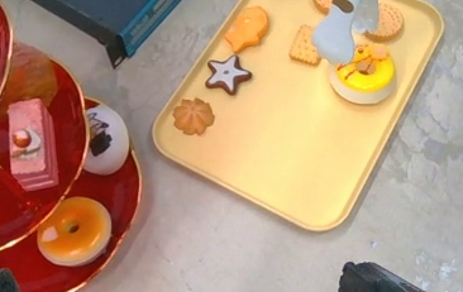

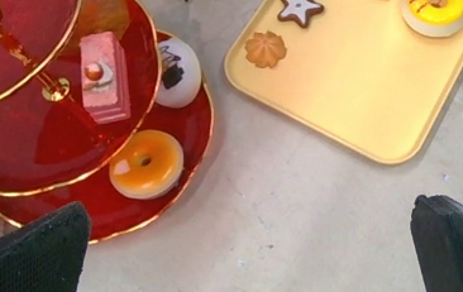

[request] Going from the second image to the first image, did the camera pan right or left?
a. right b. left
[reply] a
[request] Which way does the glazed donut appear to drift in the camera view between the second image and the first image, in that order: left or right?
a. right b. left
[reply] b
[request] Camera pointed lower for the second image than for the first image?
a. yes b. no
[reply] a
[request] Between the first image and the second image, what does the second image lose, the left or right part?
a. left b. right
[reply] b
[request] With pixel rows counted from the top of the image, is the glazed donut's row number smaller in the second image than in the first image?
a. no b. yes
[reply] b
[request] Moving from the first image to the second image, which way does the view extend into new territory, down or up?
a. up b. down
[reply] b
